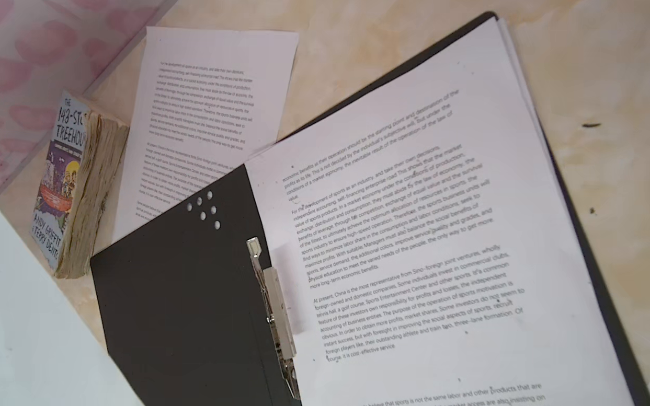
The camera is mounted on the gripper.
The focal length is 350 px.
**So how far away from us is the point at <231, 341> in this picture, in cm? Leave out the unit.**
32

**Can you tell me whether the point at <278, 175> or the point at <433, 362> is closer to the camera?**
point at <433, 362>

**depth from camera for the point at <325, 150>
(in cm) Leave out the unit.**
29

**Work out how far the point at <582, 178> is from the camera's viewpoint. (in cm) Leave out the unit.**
21

